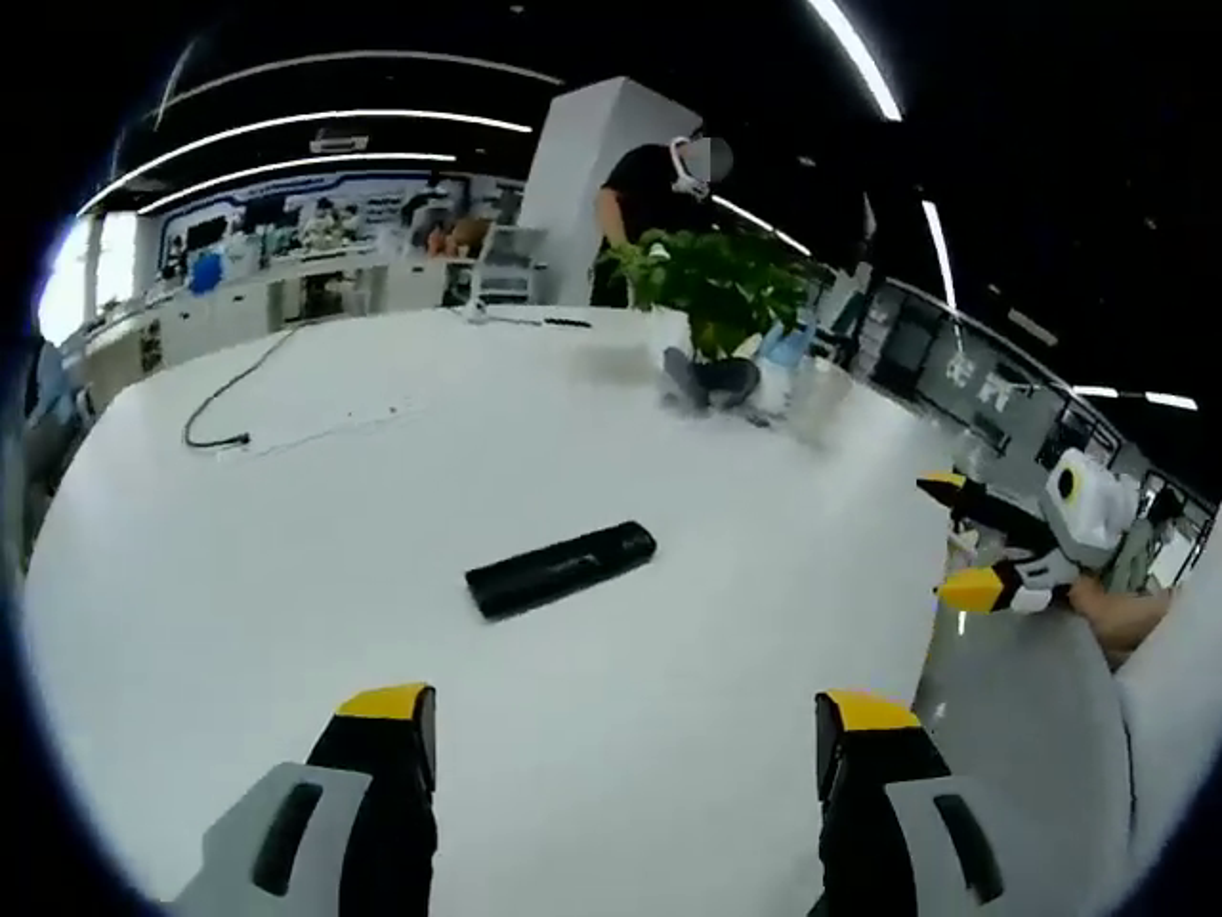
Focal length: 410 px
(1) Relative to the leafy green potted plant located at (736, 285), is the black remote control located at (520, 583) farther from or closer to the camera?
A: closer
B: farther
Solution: A
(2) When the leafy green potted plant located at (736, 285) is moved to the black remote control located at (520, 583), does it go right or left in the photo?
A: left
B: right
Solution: A
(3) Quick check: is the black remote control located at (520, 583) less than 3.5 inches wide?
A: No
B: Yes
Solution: B
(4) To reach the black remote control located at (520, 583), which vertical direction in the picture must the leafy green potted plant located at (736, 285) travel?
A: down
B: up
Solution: A
